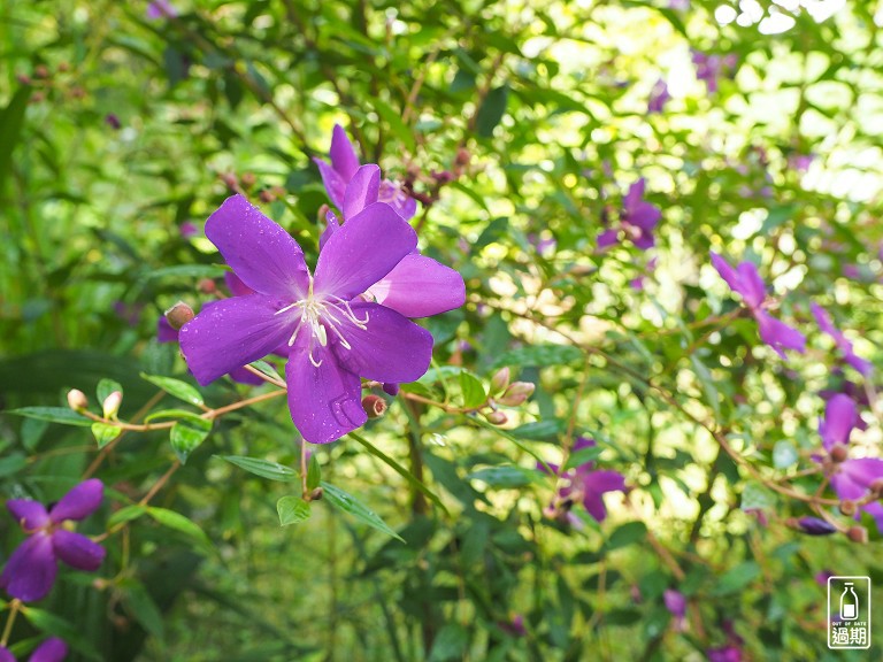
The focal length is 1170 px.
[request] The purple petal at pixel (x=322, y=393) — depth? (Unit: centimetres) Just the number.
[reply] 27.9
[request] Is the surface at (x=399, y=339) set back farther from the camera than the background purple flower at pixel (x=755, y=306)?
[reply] No
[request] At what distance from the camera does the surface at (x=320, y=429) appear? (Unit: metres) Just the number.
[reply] 0.274
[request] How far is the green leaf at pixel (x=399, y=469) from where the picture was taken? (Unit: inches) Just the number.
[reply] 11.2
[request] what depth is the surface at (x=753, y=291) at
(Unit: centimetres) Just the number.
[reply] 40.3
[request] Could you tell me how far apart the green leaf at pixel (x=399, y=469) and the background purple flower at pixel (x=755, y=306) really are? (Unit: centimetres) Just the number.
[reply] 17.1
